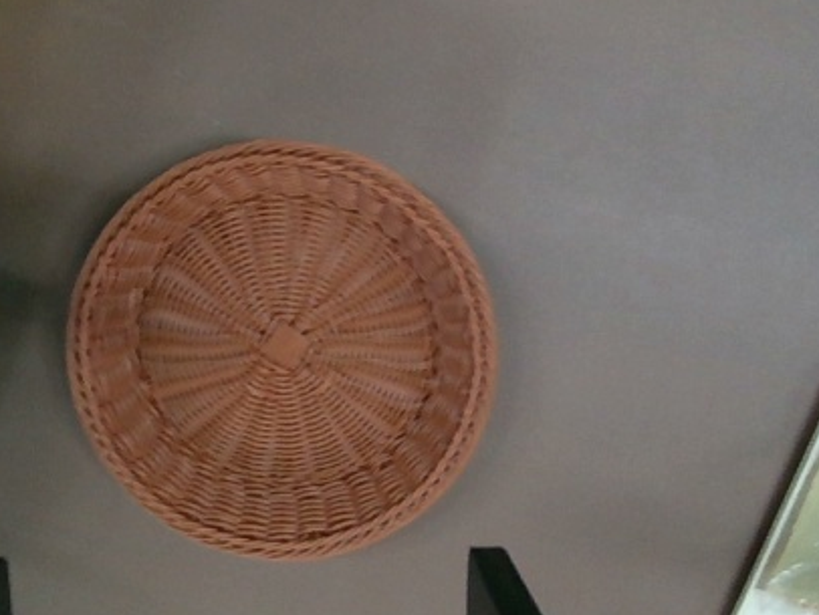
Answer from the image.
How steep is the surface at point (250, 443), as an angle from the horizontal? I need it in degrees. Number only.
2
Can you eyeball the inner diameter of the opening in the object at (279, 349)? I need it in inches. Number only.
10.7
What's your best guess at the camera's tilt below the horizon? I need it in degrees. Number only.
79
